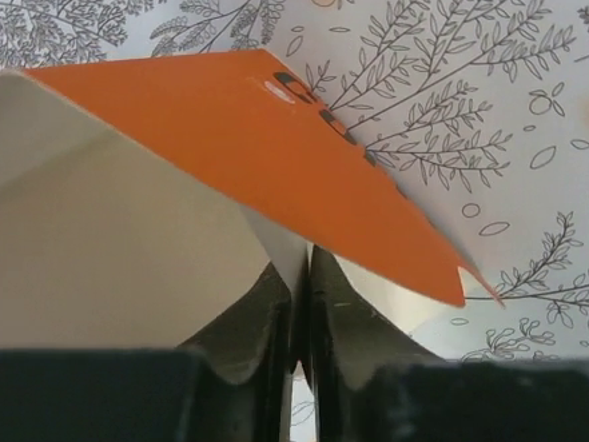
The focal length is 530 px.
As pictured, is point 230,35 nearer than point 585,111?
No

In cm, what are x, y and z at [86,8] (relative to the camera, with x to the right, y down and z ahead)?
(-8.6, -8.7, 21.2)

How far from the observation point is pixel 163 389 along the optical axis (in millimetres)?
33

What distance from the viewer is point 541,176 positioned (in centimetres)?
18.5

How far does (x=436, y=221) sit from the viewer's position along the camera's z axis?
7.96 inches

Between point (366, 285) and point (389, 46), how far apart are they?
0.09 m

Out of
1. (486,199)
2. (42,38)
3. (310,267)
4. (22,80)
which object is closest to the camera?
(22,80)

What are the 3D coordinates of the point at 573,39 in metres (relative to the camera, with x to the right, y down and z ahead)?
(0.092, -0.060, 0.166)

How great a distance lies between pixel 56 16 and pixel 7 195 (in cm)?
14.6

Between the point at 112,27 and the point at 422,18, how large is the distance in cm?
12.4

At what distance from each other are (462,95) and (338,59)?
47mm

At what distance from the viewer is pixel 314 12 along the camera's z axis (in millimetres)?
187

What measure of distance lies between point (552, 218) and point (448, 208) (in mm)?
37

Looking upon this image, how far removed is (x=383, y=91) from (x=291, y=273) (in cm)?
9.8

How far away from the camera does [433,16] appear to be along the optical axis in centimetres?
17.6

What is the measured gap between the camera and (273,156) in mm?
114

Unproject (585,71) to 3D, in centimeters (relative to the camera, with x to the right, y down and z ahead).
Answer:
(9.8, -5.0, 16.9)

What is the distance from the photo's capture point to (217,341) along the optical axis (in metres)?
0.09

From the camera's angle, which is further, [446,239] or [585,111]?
[446,239]

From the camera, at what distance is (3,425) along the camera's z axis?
32mm

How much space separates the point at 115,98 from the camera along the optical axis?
9.0 centimetres

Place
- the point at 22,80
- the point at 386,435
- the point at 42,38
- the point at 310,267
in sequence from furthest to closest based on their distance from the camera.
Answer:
1. the point at 42,38
2. the point at 310,267
3. the point at 22,80
4. the point at 386,435
